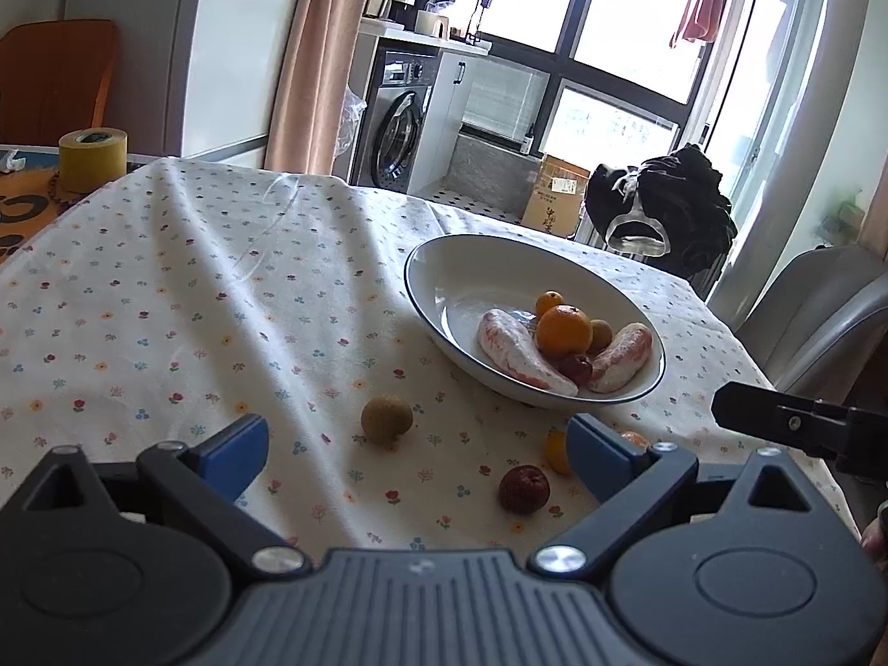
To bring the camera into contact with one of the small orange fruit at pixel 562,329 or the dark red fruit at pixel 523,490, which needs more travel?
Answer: The small orange fruit
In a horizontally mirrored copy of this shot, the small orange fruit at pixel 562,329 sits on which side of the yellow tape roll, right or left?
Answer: Left
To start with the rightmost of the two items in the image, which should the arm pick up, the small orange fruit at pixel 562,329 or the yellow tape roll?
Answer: The small orange fruit
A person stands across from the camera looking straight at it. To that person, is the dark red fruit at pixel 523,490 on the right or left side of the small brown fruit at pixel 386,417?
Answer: Left
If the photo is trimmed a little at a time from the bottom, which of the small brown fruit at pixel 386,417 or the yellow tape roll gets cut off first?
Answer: The small brown fruit
